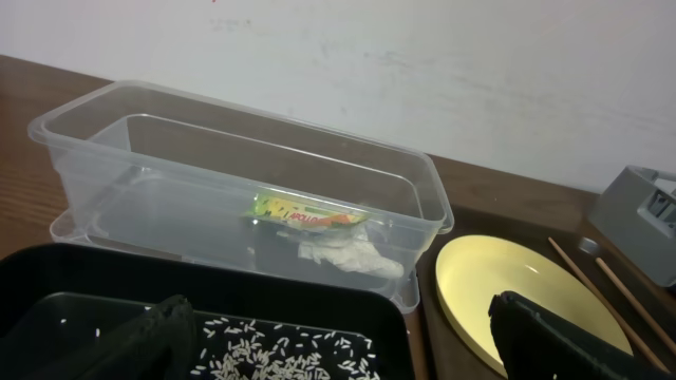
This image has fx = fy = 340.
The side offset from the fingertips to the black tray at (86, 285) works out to 18.3 centimeters to the left.
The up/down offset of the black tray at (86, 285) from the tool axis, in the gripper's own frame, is 9.6 centimeters down.
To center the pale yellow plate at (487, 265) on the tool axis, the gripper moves 16.6 centimeters to the right and 17.4 centimeters down.
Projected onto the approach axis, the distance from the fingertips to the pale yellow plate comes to 23.9 centimeters.
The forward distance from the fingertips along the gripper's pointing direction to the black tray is 11.8 centimeters.
